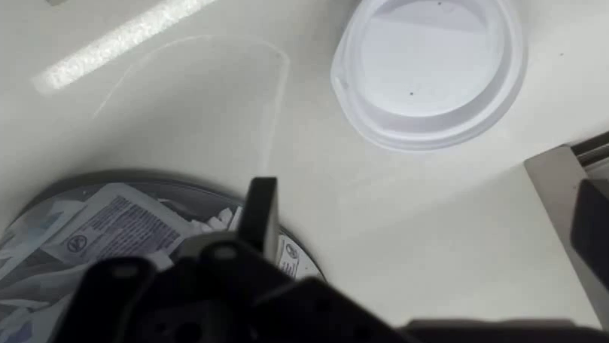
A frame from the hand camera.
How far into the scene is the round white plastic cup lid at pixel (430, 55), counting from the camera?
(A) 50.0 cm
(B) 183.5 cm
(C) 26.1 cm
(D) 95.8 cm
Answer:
(C)
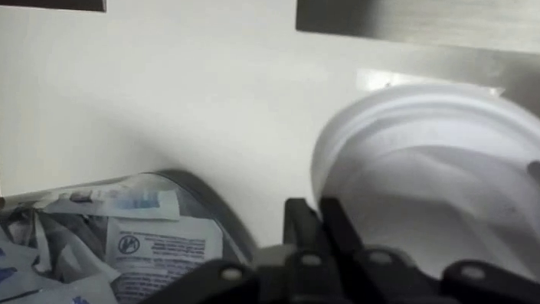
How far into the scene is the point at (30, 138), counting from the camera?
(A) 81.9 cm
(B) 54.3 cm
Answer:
(B)
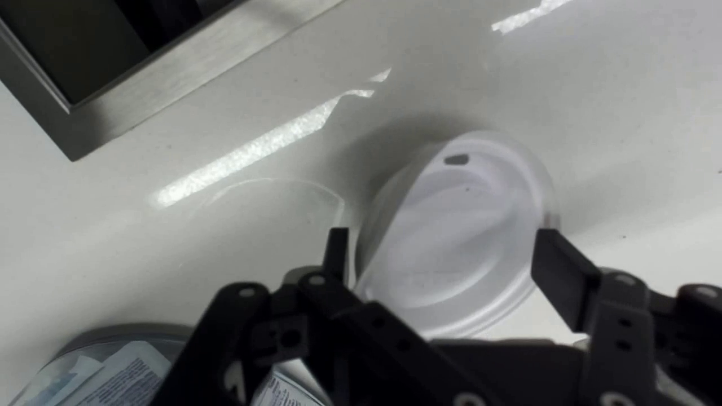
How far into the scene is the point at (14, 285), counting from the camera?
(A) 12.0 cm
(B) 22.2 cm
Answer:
(B)
